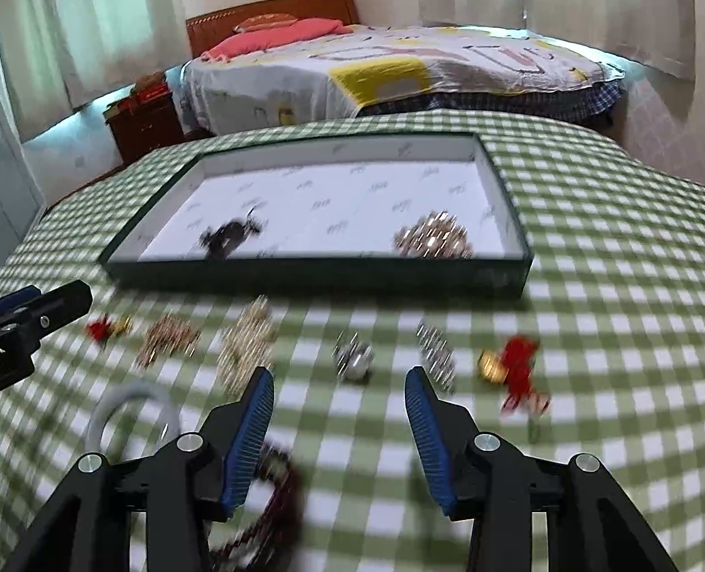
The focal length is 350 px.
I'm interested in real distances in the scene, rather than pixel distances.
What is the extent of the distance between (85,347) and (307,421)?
20.1 cm

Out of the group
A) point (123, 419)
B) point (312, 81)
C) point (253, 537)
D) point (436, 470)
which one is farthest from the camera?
point (312, 81)

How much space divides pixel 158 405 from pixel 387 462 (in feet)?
0.451

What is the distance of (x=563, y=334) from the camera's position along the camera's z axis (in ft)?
0.603

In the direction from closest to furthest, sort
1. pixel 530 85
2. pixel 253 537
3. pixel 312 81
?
1. pixel 253 537
2. pixel 312 81
3. pixel 530 85

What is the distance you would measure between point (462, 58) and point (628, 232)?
2.300 ft

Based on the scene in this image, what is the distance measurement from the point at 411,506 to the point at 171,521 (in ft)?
0.373

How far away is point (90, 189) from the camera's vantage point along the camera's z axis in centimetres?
51.5

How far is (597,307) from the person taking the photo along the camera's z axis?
0.633 ft

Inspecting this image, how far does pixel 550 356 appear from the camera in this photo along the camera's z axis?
17.5 cm

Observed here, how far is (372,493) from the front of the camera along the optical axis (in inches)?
5.37

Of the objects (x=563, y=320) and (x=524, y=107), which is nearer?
(x=563, y=320)

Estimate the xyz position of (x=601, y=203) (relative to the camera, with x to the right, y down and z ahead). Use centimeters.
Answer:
(25.2, -8.3, 28.0)

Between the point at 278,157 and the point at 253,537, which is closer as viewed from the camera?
the point at 253,537

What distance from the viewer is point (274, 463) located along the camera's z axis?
150mm

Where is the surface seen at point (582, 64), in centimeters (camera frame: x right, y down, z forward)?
(92.4, -87.9, 94.9)

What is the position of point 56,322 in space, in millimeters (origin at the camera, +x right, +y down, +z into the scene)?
(-142, 17, 122)

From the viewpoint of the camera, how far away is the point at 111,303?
9.97 inches

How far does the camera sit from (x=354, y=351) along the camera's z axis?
0.181 metres

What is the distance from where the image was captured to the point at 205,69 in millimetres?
1417

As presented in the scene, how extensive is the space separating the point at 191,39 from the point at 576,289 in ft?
8.719

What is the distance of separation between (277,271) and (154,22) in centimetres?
254.9

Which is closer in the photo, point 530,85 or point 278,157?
point 278,157
